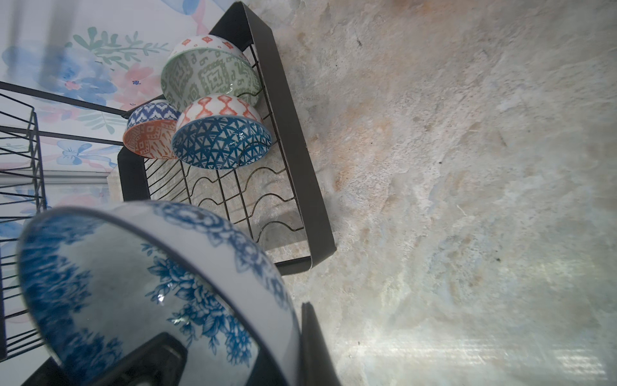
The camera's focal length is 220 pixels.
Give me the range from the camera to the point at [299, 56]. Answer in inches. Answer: 11.0 inches
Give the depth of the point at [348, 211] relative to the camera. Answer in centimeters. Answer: 25.1 centimeters
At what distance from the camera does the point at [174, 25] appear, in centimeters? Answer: 34.3 centimeters
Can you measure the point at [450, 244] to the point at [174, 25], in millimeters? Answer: 466 millimeters
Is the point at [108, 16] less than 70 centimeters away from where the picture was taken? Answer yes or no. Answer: Yes
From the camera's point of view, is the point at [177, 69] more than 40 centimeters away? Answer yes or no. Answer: No
